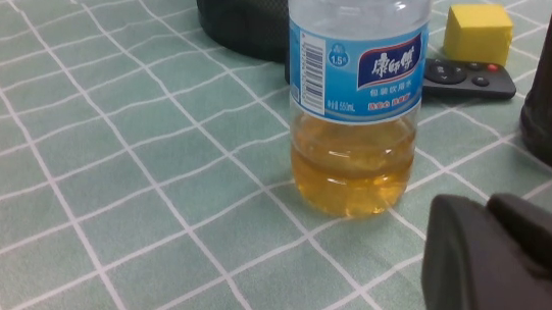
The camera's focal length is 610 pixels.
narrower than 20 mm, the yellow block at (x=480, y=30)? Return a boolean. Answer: False
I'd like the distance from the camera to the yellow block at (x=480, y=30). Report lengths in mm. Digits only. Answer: 412
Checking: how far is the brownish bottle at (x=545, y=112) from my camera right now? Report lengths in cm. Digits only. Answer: 33.3
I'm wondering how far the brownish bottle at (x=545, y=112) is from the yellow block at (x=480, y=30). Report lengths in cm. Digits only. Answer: 9.6
